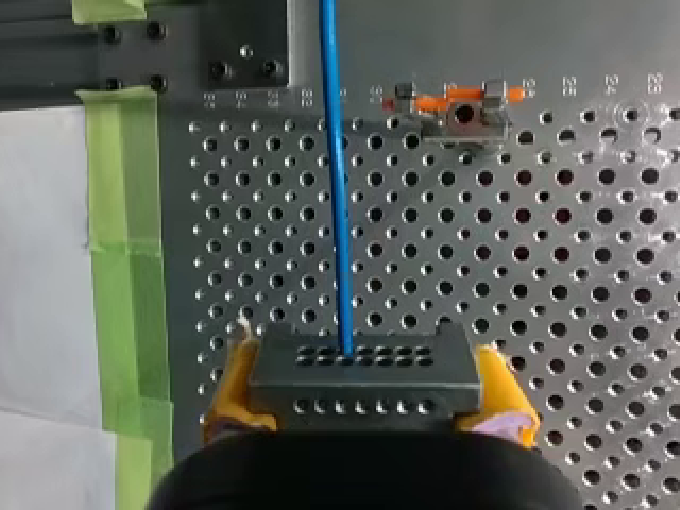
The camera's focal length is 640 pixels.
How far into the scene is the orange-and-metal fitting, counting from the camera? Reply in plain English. Its depth is about 7.6 inches.
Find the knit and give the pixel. I don't see the knit anywhere in the frame.
